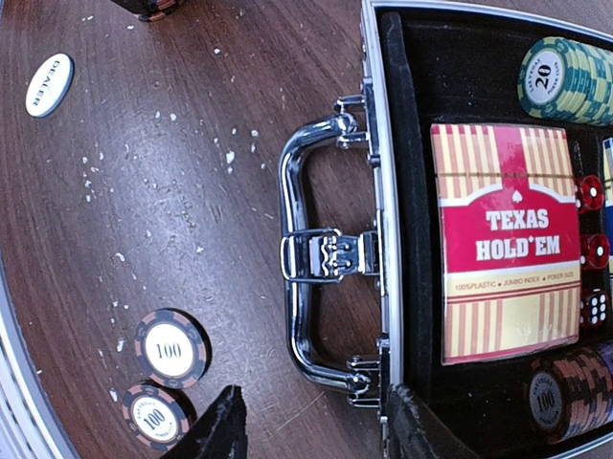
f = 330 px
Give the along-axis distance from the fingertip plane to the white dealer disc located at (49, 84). 4.6 in
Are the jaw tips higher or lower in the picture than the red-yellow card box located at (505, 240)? Lower
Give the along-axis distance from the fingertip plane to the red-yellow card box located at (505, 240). 1.3 in
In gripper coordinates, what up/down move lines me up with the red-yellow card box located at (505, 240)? 1.6 in up
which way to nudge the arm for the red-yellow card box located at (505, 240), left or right Right
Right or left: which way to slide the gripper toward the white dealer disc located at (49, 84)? Left
